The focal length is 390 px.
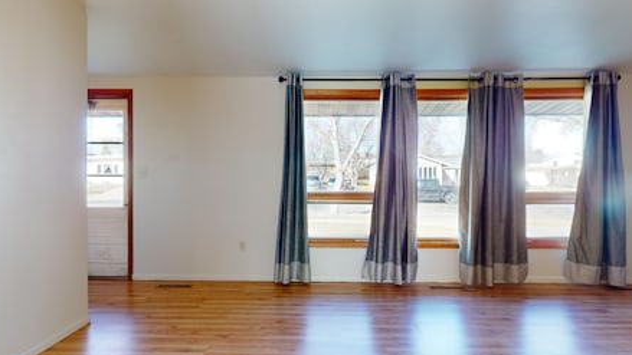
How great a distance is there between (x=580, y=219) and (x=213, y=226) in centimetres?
417

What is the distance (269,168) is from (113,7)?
2201 millimetres

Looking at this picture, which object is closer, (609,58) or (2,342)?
(2,342)

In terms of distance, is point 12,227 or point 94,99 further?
point 94,99

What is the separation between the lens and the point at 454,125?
467 centimetres

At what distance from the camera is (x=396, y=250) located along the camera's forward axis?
4.28m

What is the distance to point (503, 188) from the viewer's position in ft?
14.2

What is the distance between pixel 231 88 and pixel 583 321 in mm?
4158

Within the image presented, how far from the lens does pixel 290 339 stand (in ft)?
8.60

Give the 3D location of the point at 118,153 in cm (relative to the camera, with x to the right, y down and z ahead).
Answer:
(-240, -28, 466)

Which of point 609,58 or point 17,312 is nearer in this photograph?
point 17,312

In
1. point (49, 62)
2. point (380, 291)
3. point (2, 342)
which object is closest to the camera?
point (2, 342)

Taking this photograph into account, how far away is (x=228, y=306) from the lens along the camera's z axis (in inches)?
135

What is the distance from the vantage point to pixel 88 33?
3.39 meters

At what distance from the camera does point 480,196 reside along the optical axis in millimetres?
4295

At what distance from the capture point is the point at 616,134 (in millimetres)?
4369

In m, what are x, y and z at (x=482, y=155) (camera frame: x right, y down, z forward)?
(1.84, -0.22, 4.35)

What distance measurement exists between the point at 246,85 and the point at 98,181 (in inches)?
84.9

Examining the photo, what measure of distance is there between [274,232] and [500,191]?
2.58m

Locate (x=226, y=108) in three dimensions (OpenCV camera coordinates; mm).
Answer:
(-1062, -800, 4612)

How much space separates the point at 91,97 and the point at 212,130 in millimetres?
1496

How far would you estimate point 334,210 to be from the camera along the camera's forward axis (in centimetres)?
460

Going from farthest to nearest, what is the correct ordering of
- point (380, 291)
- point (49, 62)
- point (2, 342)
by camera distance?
point (380, 291) > point (49, 62) > point (2, 342)
